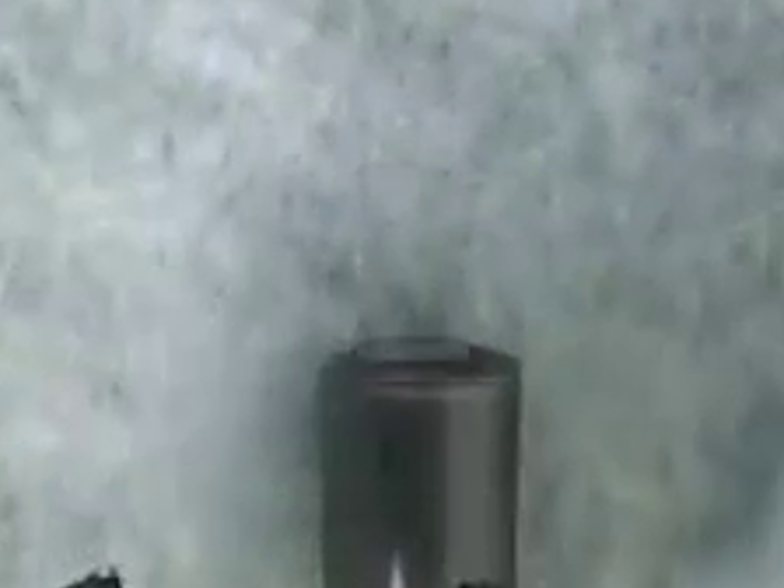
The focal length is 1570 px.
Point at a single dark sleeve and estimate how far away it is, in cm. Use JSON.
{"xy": [414, 505], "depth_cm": 14.3}
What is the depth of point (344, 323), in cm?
14.9
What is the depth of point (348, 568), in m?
0.15
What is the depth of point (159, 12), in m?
0.14
